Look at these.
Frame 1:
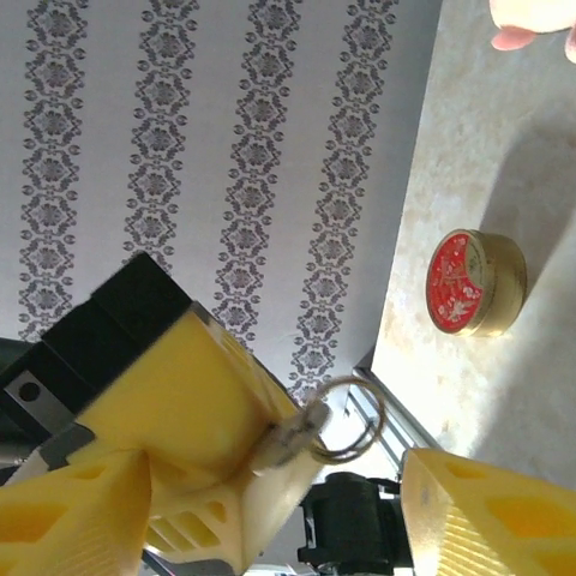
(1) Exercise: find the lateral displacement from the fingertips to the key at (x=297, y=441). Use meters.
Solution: For the key at (x=297, y=441): 0.004 meters right.
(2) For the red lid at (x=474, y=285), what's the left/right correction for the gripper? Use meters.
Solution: Maybe 0.173 meters right.
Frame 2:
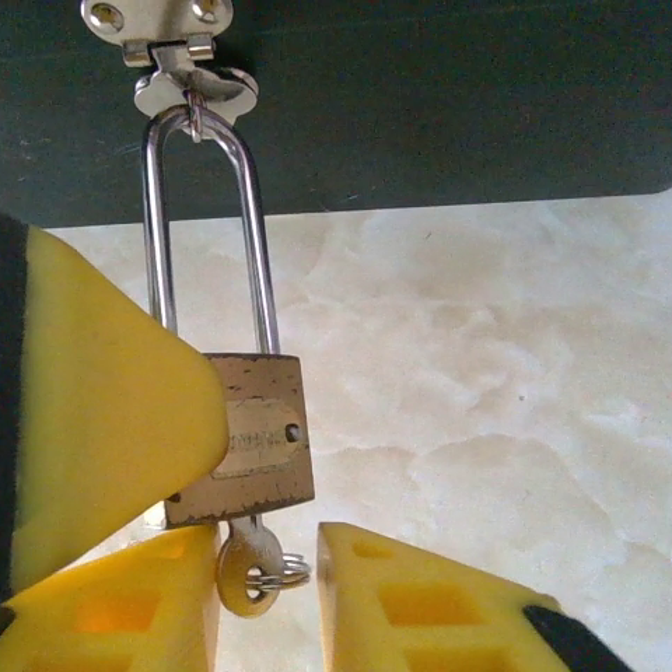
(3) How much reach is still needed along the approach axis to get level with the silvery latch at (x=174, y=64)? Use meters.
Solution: About 0.034 meters along the axis.
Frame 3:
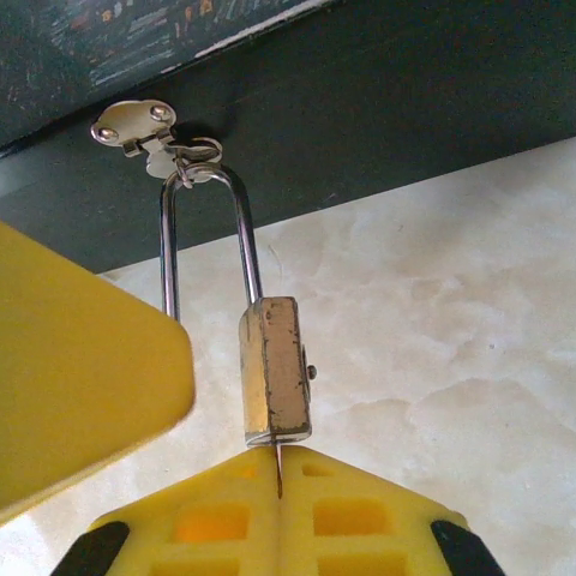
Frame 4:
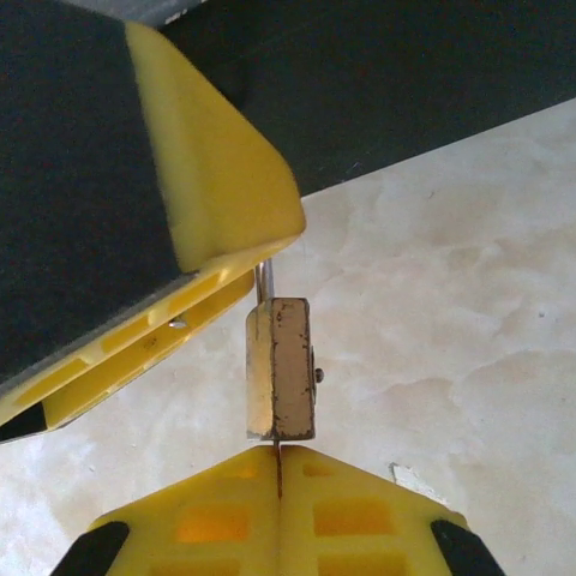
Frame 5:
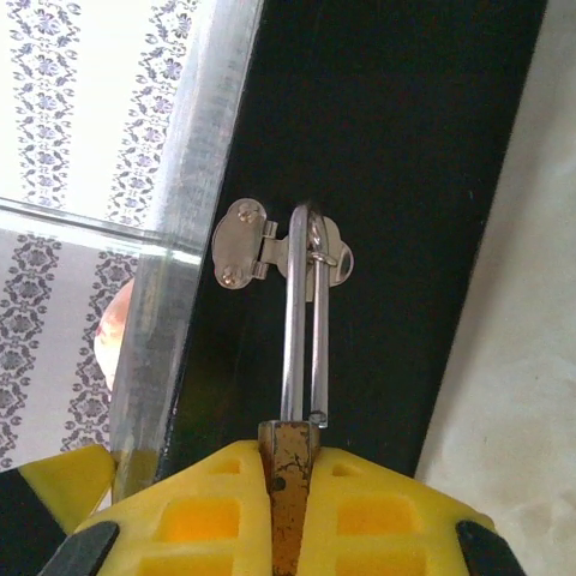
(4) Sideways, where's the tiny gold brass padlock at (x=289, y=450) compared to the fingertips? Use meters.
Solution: I'd say 0.002 meters right.
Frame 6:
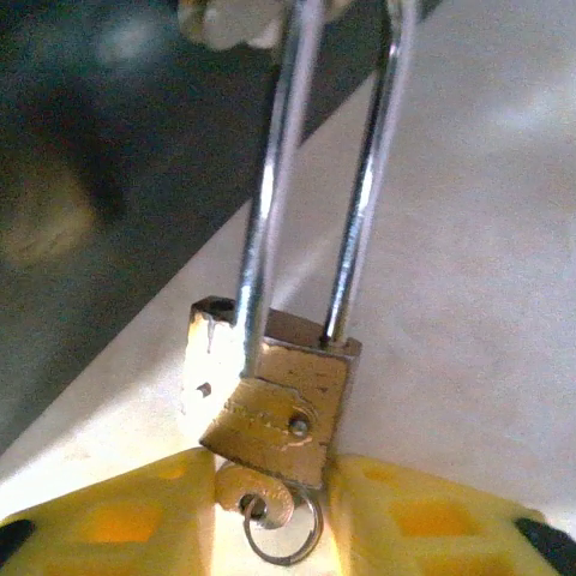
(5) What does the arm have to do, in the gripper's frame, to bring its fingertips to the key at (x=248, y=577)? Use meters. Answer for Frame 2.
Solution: 0.004 meters left, 0.002 meters down and 0.004 meters back from the fingertips.
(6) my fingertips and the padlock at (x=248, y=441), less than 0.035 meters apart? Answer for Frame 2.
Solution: yes
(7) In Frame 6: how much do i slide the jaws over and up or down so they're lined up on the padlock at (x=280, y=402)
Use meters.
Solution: Shift it 0.000 meters right and 0.023 meters up.
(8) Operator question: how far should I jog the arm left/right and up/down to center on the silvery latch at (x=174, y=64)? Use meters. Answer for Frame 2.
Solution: That's 0.016 meters left and 0.074 meters up.
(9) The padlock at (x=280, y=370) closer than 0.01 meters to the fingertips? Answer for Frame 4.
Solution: no
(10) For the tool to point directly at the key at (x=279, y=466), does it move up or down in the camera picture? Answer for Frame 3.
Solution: The gripper should go up.
